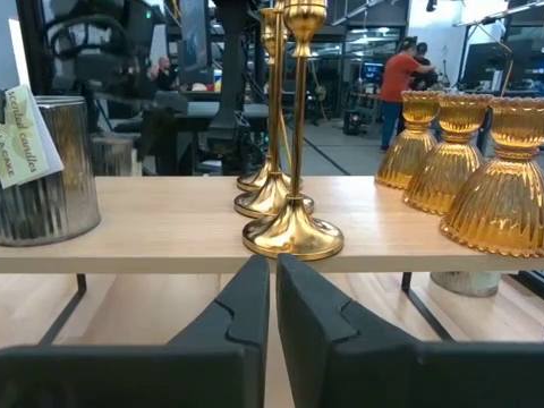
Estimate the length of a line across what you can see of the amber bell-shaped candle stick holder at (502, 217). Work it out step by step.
Real span ≈ 9.7 cm
Opposite edges: (500, 253), (508, 98)
Span in pixels = sqrt((508 - 500)^2 + (253 - 98)^2) = 155 px
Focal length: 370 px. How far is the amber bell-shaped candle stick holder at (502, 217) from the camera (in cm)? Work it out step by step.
Depth = focal length * real span / span in pixels = 370 * 9.7 / 155 = 23.2 cm
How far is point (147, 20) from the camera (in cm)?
49.0
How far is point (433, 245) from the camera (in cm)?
24.3
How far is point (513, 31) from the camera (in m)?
3.96
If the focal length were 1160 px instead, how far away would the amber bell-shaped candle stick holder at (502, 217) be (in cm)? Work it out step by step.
Depth = focal length * real span / span in pixels = 1160 * 9.7 / 155 = 72.6 cm
